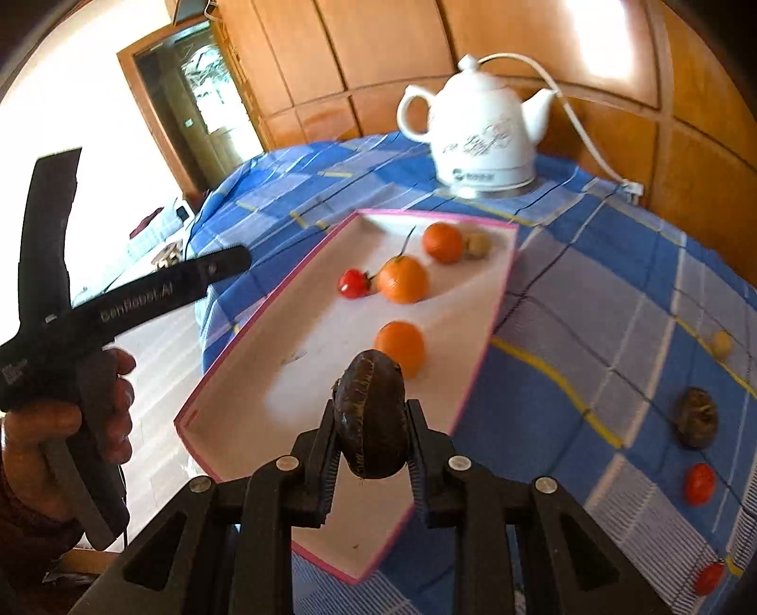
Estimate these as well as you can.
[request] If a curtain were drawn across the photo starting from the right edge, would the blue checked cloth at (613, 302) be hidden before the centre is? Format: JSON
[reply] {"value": "yes"}
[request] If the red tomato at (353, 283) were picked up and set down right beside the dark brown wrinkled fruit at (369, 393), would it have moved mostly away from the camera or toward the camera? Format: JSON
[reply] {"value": "toward the camera"}
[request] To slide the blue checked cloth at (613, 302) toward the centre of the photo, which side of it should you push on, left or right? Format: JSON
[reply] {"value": "right"}
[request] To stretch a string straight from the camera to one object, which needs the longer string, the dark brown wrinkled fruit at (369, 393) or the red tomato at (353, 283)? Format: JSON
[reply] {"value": "the red tomato"}
